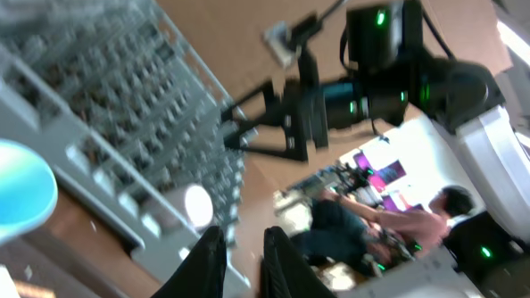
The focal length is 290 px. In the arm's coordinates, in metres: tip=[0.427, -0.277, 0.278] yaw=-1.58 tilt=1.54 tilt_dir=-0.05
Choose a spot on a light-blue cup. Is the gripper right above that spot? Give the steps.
Light-blue cup: pixel (7, 182)
Spot straight below the gripper: below the picture
Error right in the picture ≈ -0.065 m
Error up in the picture ≈ 0.143 m
Picture right, in the arm's axes = (cos(yaw), sin(yaw)) = (cos(-1.58), sin(-1.58)) = (-0.009, -1.000)
Picture up, in the arm's axes = (-sin(yaw), cos(yaw)) = (1.000, -0.009)
Move = error right · picture right + error up · picture up = -0.065 · (-0.009, -1.000) + 0.143 · (1.000, -0.009) = (0.144, 0.064) m
Goal = tip + move = (0.427, -0.277) + (0.144, 0.064) = (0.571, -0.213) m
Distance to move = √(0.144² + 0.064²) = 0.158 m
Lined up (within 0.02 m)? 0.158 ≥ 0.02, so no
